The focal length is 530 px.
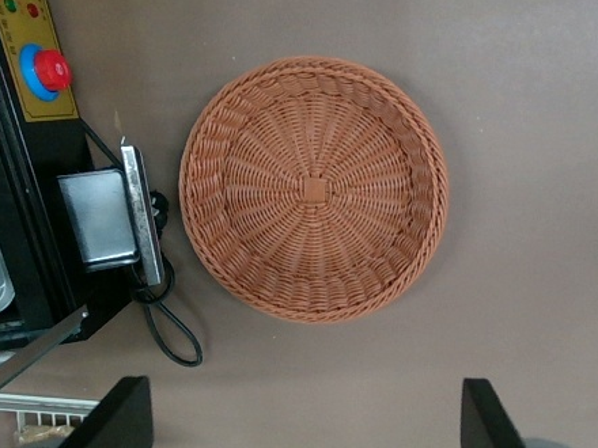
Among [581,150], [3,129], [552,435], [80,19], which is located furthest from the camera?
[552,435]

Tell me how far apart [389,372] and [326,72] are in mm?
380

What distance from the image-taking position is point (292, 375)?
68.8 centimetres

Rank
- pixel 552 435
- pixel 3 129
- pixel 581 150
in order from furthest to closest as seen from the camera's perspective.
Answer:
pixel 552 435, pixel 581 150, pixel 3 129

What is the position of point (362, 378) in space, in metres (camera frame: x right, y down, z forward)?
(0.082, 0.199, 0.676)

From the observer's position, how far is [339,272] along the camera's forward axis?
2.063 feet

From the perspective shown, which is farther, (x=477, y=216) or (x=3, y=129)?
(x=477, y=216)

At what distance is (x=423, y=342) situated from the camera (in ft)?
2.142

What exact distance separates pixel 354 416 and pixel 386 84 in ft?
1.401

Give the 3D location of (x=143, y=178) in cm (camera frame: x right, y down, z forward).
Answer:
(-16.3, -4.8, 57.6)

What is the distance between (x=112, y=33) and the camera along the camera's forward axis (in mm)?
613

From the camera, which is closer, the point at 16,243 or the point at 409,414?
the point at 16,243

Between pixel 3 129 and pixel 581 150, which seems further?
pixel 581 150

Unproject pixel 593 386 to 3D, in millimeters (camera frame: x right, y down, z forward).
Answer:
(373, 207, 635)

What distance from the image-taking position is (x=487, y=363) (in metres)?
0.648

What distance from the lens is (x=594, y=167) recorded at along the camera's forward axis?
57.4 cm

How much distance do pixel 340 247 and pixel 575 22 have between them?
361 millimetres

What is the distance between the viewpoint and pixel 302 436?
709 millimetres

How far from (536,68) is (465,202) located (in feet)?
0.553

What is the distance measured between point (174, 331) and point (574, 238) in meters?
0.509

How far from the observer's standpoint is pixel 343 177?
23.58 inches

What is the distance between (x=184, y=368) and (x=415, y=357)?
30.0 centimetres

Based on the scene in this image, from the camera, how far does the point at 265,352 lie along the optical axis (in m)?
0.685
